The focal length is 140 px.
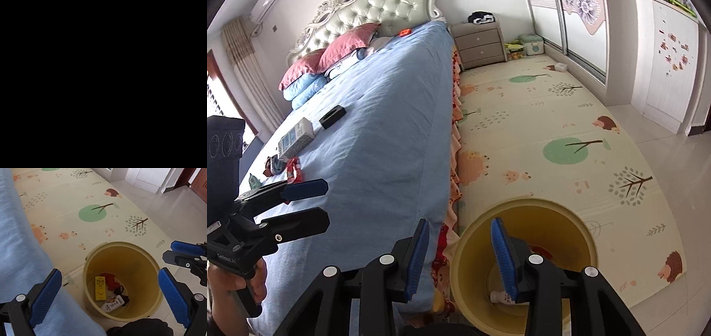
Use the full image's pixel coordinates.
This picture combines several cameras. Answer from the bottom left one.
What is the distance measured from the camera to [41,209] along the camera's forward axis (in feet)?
2.709

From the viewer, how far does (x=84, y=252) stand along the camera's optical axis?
2.463 ft

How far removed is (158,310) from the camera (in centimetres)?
67.0

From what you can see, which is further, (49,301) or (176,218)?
(176,218)

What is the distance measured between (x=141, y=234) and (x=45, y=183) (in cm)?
89.0

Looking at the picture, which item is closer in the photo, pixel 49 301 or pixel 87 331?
pixel 49 301

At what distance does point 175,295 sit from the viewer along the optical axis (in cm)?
8.1

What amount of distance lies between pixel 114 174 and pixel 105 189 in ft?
0.752

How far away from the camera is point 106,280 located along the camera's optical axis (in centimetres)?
66.9

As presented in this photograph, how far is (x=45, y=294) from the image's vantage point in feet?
0.277

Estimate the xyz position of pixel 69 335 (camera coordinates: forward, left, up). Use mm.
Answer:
(108, 33, -80)

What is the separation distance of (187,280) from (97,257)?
740 mm

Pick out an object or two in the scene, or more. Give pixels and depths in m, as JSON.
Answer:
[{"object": "play mat", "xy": [74, 190], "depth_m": 1.007}, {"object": "yellow carton", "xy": [100, 288], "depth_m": 0.624}, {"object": "white wrapper", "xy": [113, 306], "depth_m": 0.587}]

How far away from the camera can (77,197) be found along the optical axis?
3.177 ft

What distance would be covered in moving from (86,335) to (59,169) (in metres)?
1.432

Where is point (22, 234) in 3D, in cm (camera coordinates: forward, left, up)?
(15.8, 10.9, 2.0)

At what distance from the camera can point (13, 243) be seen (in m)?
0.142

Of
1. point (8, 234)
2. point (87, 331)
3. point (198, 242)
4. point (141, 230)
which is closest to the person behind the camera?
point (87, 331)
